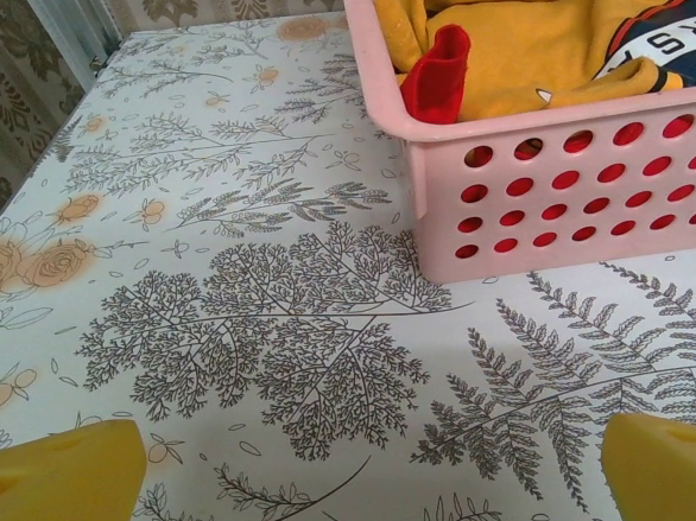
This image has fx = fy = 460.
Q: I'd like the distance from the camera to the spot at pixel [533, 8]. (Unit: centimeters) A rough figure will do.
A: around 19 centimeters
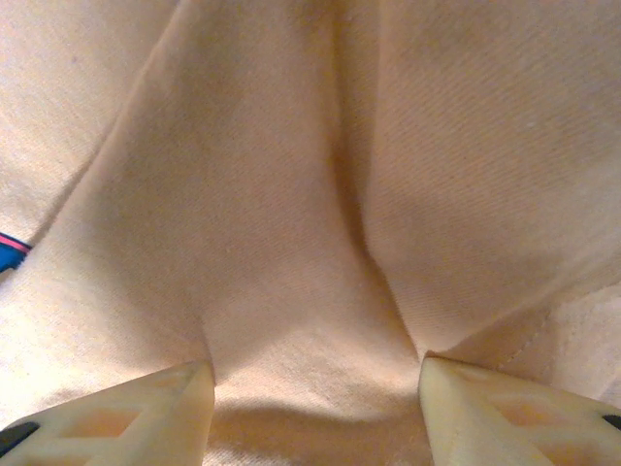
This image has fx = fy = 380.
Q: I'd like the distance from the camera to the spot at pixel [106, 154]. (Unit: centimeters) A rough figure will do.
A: around 9 centimeters
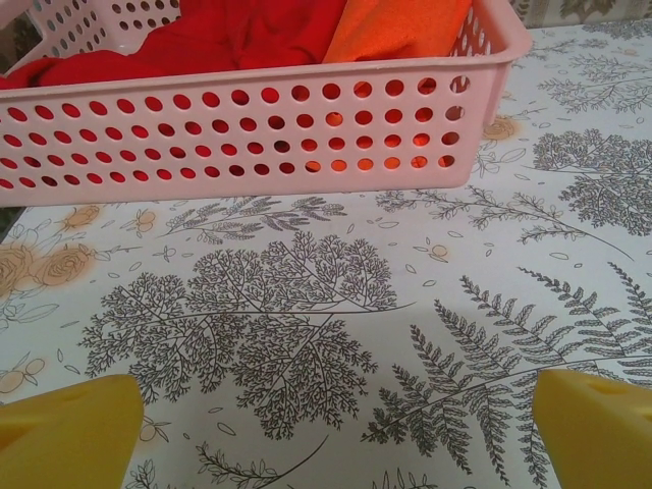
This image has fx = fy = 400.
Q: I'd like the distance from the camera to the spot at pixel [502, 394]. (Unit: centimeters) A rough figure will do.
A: around 16 centimeters
